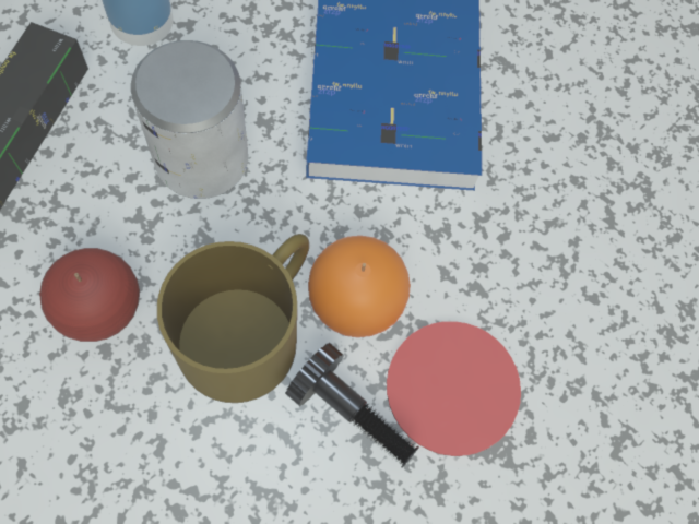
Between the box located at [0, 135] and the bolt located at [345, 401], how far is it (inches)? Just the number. 12.6
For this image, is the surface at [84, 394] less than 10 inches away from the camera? No.
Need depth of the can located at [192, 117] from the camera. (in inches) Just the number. 21.5
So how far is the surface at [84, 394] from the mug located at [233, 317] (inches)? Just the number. 4.6
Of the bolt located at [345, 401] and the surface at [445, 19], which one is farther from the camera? surface at [445, 19]
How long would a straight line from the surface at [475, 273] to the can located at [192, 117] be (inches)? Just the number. 9.8
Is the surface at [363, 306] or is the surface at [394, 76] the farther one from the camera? surface at [394, 76]
